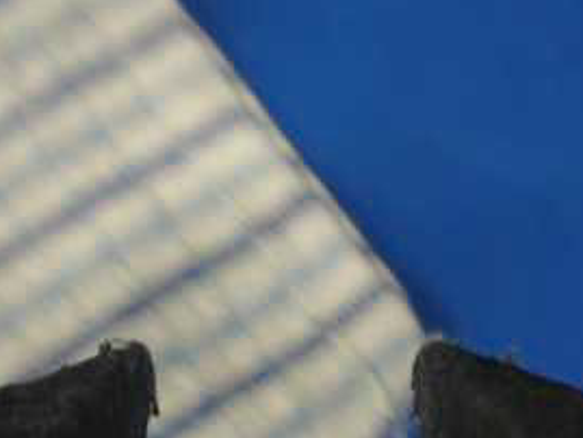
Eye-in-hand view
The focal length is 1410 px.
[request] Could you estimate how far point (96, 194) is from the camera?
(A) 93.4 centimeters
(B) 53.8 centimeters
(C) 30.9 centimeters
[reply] C
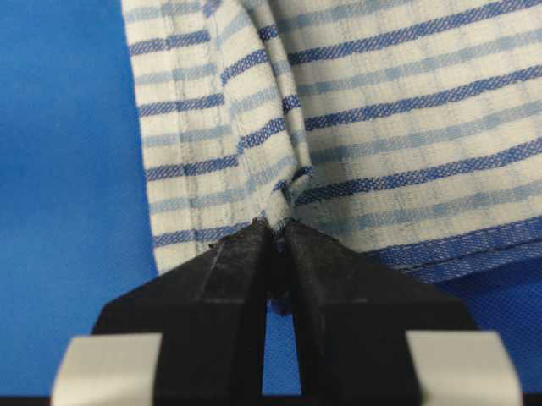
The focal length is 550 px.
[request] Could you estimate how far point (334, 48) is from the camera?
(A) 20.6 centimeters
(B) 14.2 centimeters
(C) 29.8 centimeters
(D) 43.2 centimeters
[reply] A
